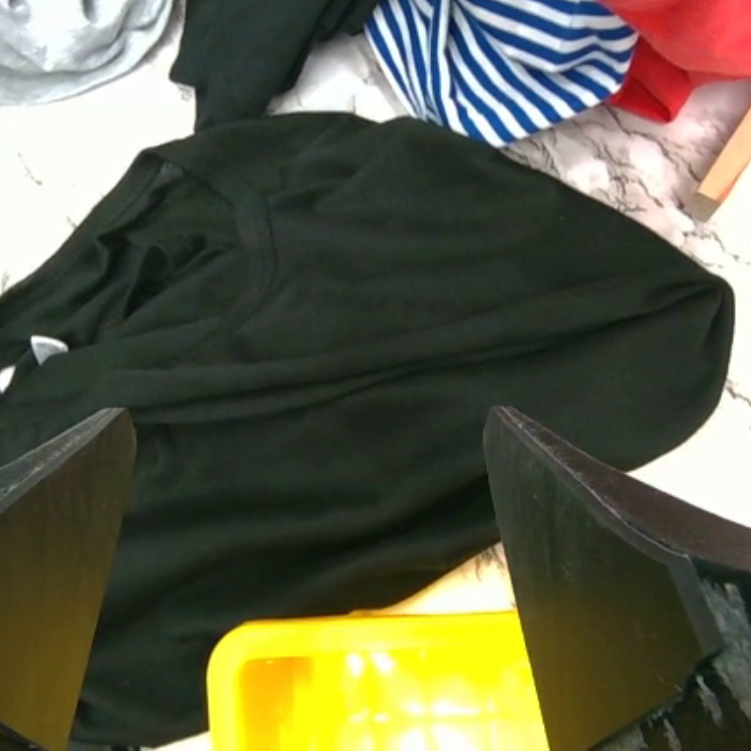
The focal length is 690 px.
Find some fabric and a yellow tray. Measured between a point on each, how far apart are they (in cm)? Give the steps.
Fabric: pixel (307, 296), depth ≈ 29.7 cm
Yellow tray: pixel (357, 681), depth ≈ 29.8 cm
Gap across the image ≈ 16.9 cm
Depth gap = 29.8 - 29.7 = 0.1 cm
Distance = sqrt(gap across the image^2 + depth gap^2) = sqrt(16.9^2 + 0.1^2) = 16.9 cm
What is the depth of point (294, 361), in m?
0.286
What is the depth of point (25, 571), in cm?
9.7
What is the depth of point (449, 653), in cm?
29.2
